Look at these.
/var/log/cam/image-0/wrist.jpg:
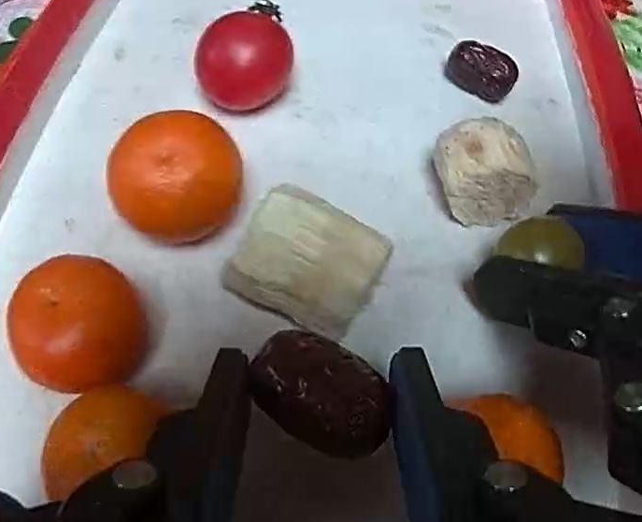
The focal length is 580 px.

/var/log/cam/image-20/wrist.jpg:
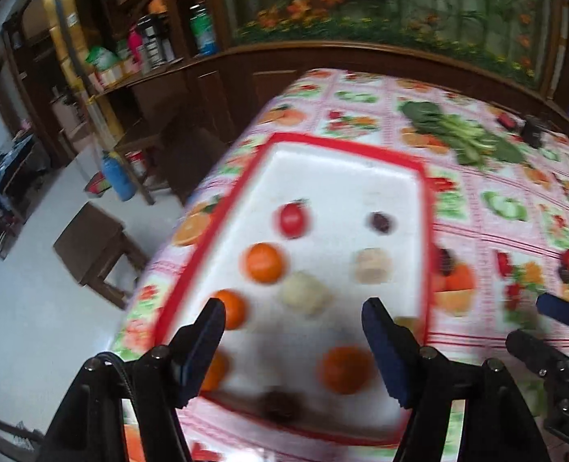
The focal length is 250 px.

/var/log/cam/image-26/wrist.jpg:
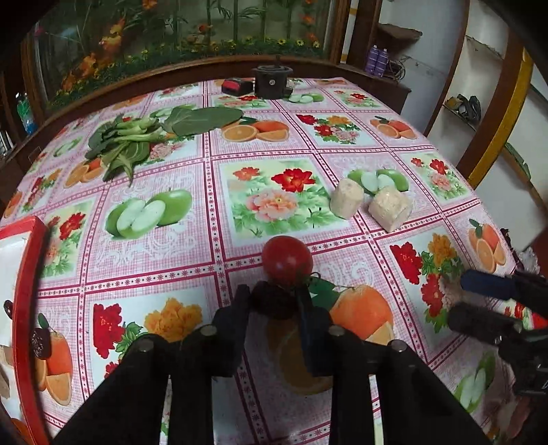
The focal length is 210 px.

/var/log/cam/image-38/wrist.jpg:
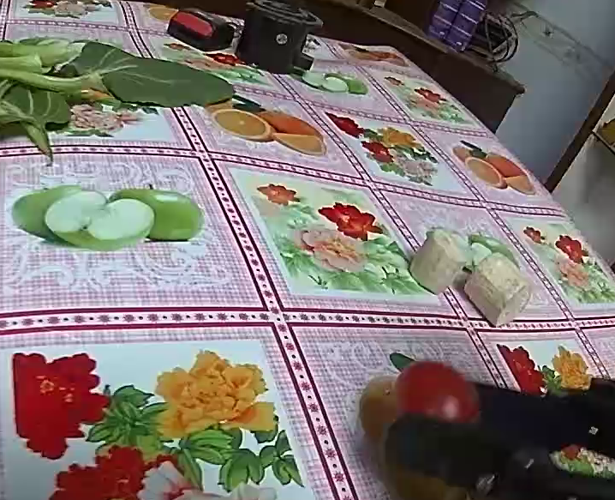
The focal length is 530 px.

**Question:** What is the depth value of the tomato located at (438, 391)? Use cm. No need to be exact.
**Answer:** 17 centimeters.

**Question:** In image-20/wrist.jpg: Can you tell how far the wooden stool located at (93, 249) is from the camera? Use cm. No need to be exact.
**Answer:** 64 centimeters.

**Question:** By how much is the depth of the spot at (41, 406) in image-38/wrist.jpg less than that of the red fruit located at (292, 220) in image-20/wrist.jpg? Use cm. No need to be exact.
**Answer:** 8 centimeters.

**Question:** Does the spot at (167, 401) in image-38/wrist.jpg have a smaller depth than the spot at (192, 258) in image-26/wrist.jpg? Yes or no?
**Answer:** No.

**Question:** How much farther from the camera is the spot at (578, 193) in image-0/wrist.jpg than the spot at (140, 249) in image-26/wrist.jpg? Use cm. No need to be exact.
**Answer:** 5 centimeters.

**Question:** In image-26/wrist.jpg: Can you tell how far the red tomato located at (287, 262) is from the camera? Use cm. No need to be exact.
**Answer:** 12 centimeters.

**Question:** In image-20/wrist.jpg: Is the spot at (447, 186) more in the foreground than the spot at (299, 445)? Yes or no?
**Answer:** No.

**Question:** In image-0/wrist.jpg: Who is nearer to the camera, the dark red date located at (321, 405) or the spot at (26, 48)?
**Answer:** The dark red date located at (321, 405).

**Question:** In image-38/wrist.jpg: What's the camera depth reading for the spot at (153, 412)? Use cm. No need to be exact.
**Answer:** 16 centimeters.

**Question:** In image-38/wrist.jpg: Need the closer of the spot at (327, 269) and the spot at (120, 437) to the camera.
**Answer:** The spot at (120, 437).

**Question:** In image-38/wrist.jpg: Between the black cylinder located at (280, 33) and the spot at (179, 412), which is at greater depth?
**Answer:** The black cylinder located at (280, 33).

